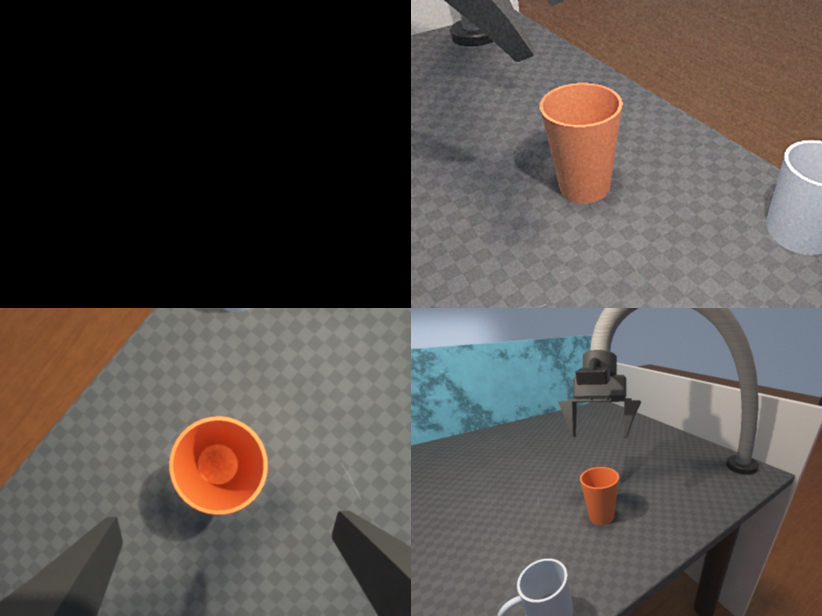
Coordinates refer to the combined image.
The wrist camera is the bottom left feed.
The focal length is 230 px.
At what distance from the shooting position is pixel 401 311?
300 millimetres

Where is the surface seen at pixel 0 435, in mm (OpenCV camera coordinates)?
(-985, -130, 1115)

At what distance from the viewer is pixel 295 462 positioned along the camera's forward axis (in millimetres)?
306

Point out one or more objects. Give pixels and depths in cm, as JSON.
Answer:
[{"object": "cup", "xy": [218, 465], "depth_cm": 30.7}]

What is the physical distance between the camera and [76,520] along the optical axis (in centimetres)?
32.1

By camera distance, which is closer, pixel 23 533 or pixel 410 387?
pixel 410 387

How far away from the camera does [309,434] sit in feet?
1.001

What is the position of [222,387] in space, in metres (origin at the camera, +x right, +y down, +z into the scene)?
(0.023, -0.101, 0.311)

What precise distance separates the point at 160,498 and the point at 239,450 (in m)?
0.128

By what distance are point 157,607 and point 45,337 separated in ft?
4.329

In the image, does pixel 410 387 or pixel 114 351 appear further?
pixel 114 351

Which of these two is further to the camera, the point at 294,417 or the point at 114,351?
the point at 114,351

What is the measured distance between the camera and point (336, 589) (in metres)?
0.303

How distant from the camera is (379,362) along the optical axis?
30.1cm

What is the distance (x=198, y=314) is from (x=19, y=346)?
1244mm

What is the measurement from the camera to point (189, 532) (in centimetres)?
31.3

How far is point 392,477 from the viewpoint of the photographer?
0.983 feet

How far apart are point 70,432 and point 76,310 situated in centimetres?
111.7
